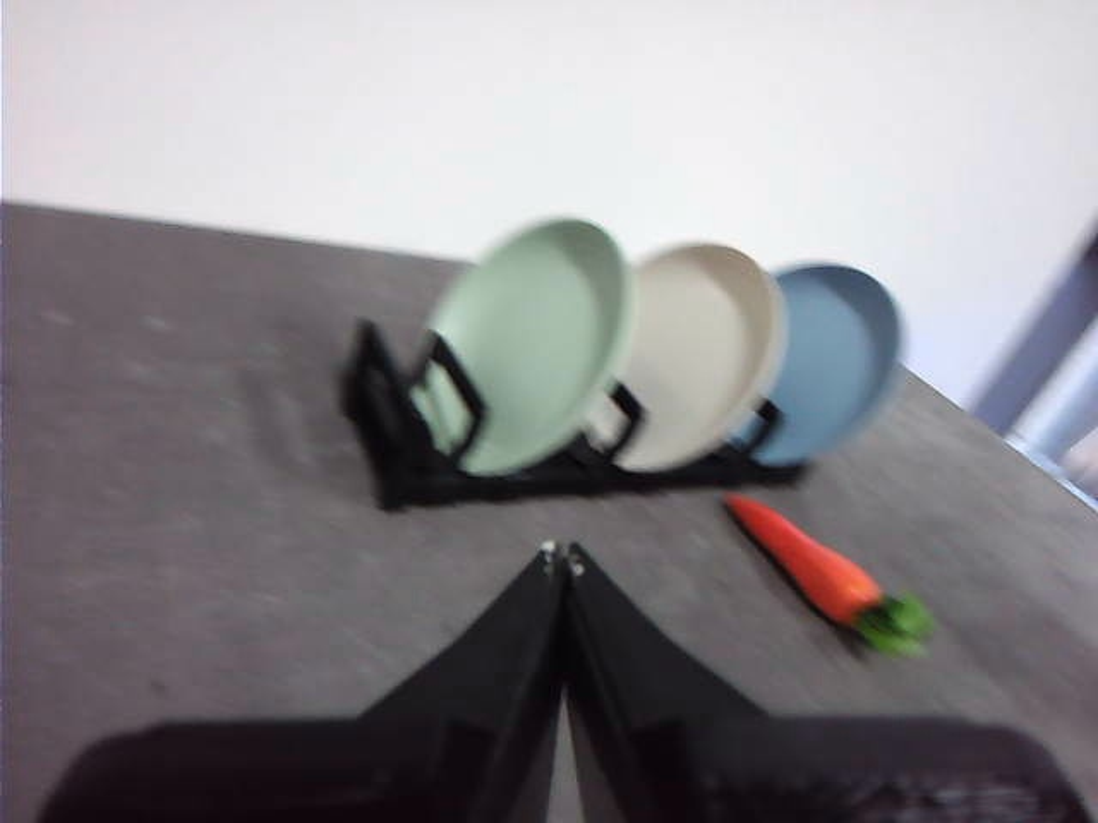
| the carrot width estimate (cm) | 4.2 |
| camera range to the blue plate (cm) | 70.3 |
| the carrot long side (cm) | 14.4 |
